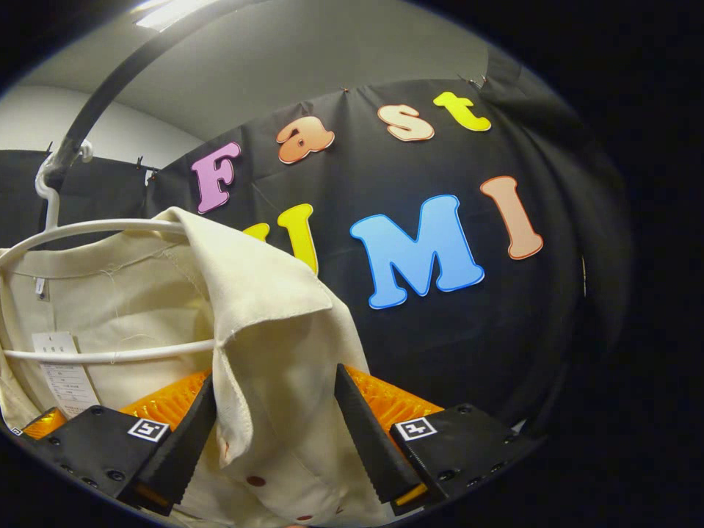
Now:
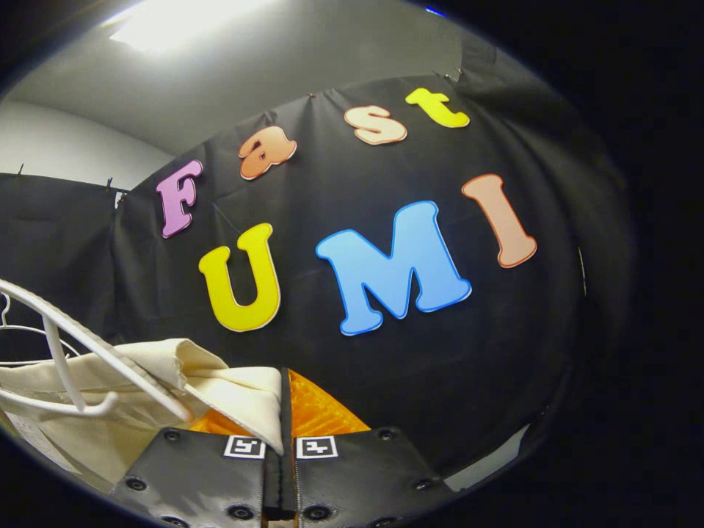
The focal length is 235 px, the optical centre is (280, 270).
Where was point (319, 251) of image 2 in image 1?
[353, 232]
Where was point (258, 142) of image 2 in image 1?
[295, 130]
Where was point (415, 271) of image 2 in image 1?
[437, 255]
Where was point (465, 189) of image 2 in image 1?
[483, 188]
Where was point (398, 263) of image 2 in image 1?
[423, 247]
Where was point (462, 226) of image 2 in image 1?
[479, 220]
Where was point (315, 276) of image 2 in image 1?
[348, 254]
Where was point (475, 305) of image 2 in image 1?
[487, 289]
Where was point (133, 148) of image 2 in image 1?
[157, 128]
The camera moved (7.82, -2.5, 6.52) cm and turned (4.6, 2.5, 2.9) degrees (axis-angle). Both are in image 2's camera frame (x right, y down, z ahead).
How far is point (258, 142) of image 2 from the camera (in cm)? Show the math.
Match in image 1: (295, 130)
Lens distortion: too large to triangulate
Depth by eye ≈ 76.8 cm
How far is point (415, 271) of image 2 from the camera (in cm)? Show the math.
Match in image 1: (437, 255)
Lens distortion: too large to triangulate
Depth by eye ≈ 48.0 cm
